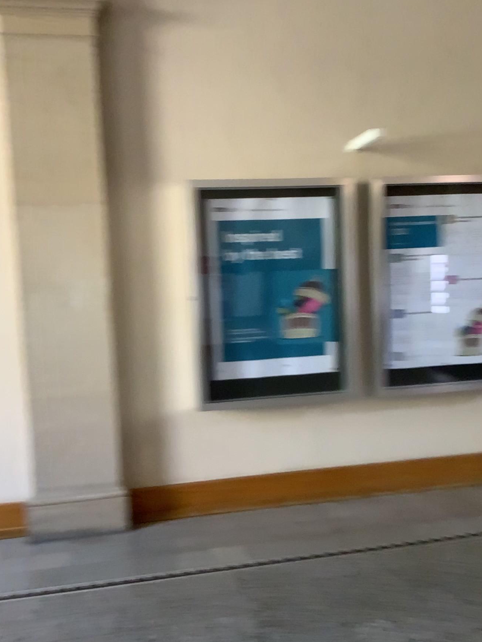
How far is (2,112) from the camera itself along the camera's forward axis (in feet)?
11.4

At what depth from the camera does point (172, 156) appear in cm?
385

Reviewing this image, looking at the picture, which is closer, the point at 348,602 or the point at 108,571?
the point at 348,602

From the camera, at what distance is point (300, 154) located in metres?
4.03

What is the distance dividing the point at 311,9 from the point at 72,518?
12.0ft

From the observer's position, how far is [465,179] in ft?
13.7

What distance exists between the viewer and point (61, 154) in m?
3.57

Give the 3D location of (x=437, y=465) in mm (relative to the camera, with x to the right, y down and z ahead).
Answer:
(1442, 1065, 4400)

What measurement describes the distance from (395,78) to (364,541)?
3.05 metres

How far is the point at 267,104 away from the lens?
3.95 meters

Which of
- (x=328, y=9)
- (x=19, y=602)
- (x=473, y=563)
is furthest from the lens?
(x=328, y=9)

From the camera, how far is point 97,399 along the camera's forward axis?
148 inches

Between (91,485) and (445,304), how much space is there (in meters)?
2.70

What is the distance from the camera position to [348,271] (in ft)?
13.6

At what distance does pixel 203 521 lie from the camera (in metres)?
3.86

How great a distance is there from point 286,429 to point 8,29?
10.0 ft

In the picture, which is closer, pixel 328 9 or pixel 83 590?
pixel 83 590

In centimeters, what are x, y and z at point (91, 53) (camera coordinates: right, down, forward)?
(-92, -164, 366)

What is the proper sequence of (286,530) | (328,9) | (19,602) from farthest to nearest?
(328,9), (286,530), (19,602)

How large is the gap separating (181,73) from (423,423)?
2.97 metres

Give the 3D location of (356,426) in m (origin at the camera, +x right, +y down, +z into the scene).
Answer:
(0.83, 0.76, 4.29)

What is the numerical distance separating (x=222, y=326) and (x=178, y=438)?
81cm

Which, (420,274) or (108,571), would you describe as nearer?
(108,571)
